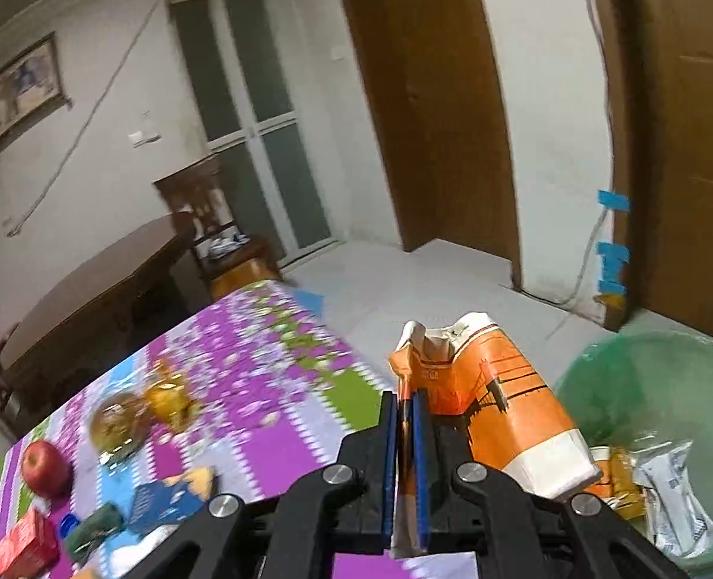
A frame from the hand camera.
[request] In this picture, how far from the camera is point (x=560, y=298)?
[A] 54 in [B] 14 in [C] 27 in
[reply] [A]
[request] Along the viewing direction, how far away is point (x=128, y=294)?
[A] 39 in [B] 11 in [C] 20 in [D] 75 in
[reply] [A]
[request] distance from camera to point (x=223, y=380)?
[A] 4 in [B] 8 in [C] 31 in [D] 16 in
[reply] [D]
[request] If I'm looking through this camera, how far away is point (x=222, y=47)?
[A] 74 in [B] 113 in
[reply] [A]
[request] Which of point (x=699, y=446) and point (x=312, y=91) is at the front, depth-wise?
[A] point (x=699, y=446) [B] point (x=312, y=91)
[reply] [A]
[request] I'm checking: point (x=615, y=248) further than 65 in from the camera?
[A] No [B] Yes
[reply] [A]
